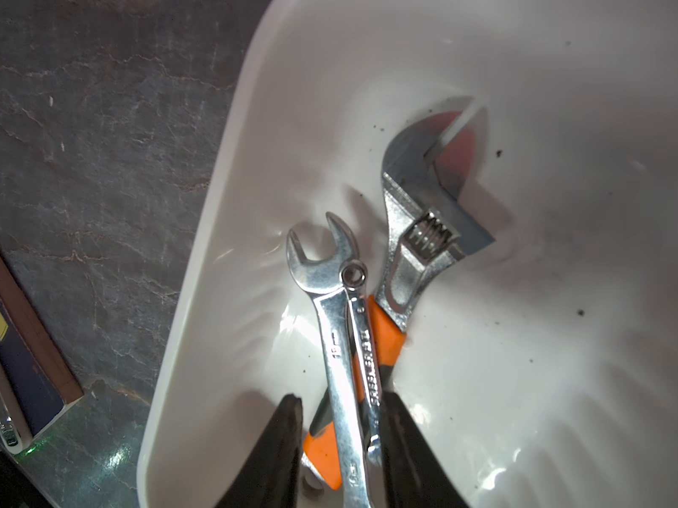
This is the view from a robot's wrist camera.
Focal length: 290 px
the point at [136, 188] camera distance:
19cm
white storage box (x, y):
[248, 229]
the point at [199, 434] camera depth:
15cm
